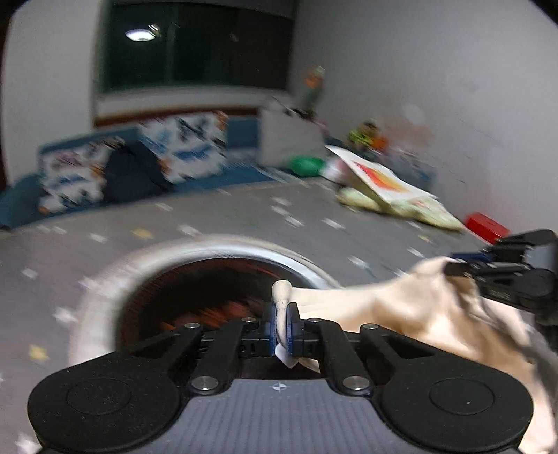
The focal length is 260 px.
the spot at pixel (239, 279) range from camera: 311 millimetres
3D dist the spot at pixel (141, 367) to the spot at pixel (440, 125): 1953 millimetres
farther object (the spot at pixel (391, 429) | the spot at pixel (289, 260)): the spot at pixel (289, 260)
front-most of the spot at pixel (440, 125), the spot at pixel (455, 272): the spot at pixel (455, 272)
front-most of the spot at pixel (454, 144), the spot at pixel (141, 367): the spot at pixel (141, 367)
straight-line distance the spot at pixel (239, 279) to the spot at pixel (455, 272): 257 millimetres
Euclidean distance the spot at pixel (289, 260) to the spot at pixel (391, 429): 313 millimetres
